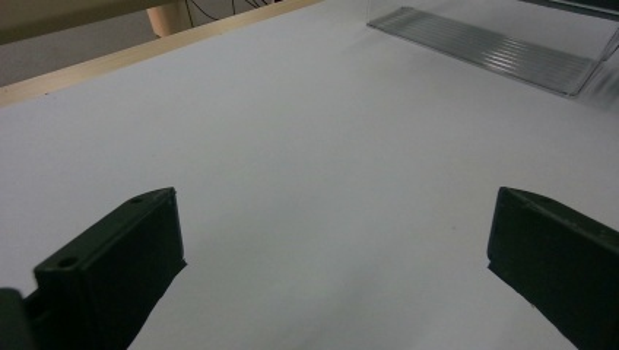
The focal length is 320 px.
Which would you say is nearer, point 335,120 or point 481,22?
point 335,120

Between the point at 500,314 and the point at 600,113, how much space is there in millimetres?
242

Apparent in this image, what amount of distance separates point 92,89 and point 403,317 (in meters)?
0.347

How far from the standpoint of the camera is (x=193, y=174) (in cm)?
23.5

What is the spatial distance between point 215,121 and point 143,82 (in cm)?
11.1

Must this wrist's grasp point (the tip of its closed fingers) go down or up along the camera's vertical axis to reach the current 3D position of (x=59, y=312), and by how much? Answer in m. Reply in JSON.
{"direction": "down", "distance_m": 0.017}

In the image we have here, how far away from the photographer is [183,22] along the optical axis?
1543 mm

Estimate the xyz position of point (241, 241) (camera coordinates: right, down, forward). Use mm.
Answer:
(-42, 41, 196)

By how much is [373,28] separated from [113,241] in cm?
42.7

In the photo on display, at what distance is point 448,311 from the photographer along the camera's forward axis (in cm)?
16.6

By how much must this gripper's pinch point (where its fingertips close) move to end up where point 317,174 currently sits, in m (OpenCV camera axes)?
(-0.004, -0.008, 0.122)

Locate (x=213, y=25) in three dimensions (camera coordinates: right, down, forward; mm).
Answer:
(-144, -226, 475)

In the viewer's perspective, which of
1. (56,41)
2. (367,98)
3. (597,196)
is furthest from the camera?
(56,41)

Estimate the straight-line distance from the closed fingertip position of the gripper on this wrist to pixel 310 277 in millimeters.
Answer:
84

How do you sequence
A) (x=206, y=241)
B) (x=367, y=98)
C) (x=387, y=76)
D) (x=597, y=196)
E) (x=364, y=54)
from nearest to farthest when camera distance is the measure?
(x=206, y=241), (x=597, y=196), (x=367, y=98), (x=387, y=76), (x=364, y=54)

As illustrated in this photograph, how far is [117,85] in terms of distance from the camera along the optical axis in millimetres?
322

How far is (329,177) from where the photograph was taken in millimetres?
234

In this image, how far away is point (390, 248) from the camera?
0.632 feet

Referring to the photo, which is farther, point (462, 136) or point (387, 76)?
point (387, 76)

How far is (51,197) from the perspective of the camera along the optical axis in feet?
0.722

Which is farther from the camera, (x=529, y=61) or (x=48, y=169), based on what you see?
(x=529, y=61)

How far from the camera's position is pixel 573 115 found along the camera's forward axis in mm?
283

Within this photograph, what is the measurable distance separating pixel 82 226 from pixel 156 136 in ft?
0.306

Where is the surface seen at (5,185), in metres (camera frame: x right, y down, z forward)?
(-0.220, 0.008, 0.228)

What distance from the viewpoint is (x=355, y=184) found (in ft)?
0.749

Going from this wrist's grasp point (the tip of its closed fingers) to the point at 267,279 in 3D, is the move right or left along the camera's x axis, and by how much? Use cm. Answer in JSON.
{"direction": "left", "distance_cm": 3.3}

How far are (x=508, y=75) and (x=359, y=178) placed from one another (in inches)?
8.91
